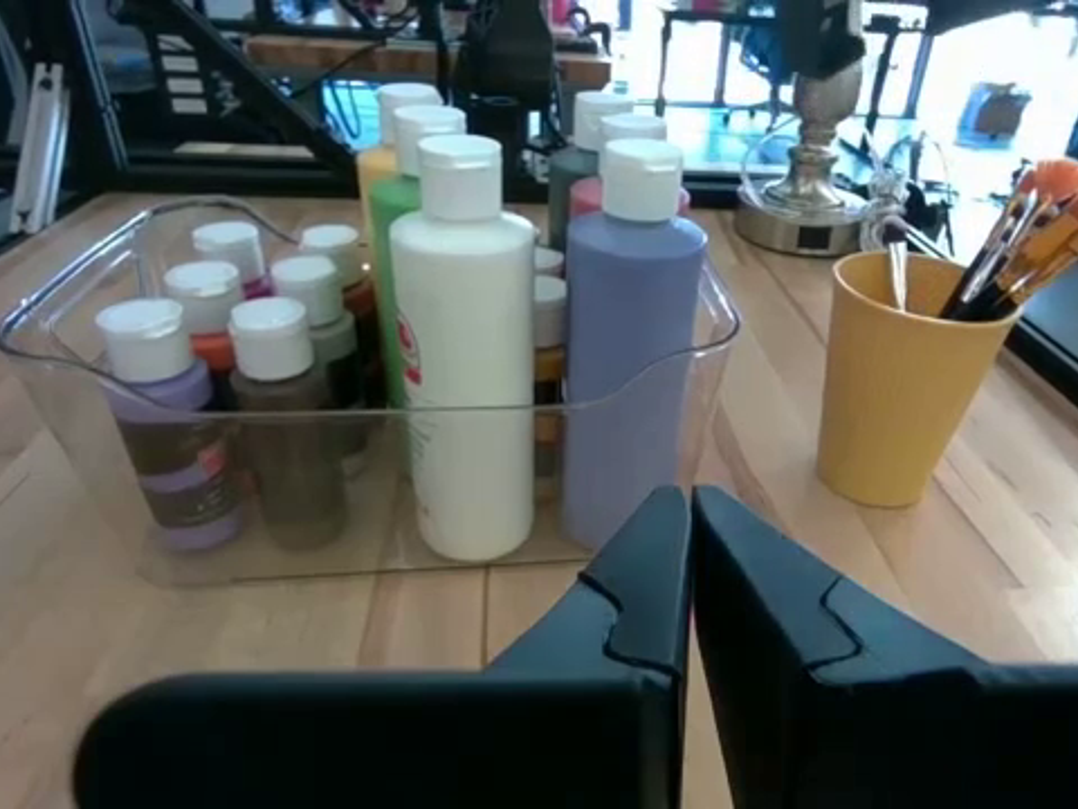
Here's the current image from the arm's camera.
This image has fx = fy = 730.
Q1. If the picture were reflected across its vertical centre line, is the white bottle at [461, 243] then to the right or left of the matte yellow-orange cup at [910, 360]?
A1. right

Q2. Suppose a toy car drives from the matte yellow-orange cup at [910, 360] straight to the photo's right side. Does it have to cross the middle of the photo?
A2. no

Q3. If the wrist camera were rolled a half turn about its viewing axis before the shot, which side of the white bottle at [461, 243] would the lilac bottle at [634, 246] appear on, left or right?
A3. left

